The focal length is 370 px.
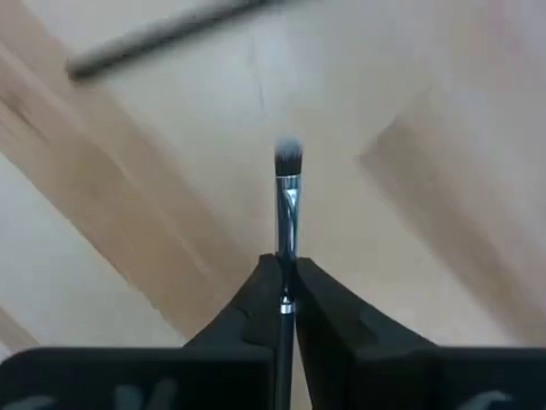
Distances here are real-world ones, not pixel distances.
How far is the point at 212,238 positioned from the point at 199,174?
2.3 centimetres

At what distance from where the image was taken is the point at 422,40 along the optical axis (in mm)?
144

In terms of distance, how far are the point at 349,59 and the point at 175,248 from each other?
0.094 metres

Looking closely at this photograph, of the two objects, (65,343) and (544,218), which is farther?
(544,218)

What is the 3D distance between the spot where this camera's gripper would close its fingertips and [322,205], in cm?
3.7

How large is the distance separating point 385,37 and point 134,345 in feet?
0.479

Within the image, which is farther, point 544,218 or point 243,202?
point 544,218

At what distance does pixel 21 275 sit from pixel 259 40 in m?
0.117

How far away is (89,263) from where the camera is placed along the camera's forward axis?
0.124m

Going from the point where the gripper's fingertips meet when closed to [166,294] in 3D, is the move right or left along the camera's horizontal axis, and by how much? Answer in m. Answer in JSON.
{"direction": "left", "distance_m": 0.042}

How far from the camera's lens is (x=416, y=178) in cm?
14.5

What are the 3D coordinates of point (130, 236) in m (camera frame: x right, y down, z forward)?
(-0.050, 0.011, 0.126)

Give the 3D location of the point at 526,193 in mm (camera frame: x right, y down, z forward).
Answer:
(101, -5, 153)

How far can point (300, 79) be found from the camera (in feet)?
0.447

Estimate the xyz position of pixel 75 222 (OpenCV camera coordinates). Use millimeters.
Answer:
(-68, 6, 123)

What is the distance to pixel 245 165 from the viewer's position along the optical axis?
0.133 meters

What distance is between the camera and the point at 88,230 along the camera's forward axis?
124mm

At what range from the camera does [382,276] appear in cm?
14.3

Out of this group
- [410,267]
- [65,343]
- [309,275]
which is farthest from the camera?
[410,267]

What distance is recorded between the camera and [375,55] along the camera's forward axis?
141 mm

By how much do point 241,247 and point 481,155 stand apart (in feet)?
0.331

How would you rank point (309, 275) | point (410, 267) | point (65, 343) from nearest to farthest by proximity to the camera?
point (309, 275)
point (65, 343)
point (410, 267)

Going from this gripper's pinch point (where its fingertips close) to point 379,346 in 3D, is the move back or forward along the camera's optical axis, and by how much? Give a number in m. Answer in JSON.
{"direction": "back", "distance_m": 0.051}

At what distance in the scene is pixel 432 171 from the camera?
0.146m

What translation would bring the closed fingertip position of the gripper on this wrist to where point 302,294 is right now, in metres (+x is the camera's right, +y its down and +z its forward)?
(0.003, 0.002, -0.022)

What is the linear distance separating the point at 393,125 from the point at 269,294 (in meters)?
0.093

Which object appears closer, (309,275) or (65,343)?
(309,275)
